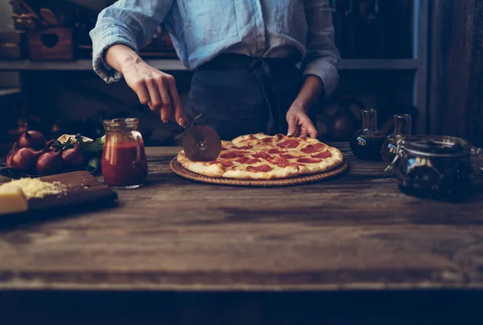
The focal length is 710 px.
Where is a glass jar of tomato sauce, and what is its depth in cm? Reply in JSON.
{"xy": [124, 154], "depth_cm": 122.5}
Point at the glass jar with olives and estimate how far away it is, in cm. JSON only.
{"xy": [435, 167], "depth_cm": 112.8}
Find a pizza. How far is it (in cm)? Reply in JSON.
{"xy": [266, 157], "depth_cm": 141.3}
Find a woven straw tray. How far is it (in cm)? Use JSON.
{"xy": [257, 183], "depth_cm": 124.5}
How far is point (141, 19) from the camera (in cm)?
166.1
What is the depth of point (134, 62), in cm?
139.6
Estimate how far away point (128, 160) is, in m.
1.23
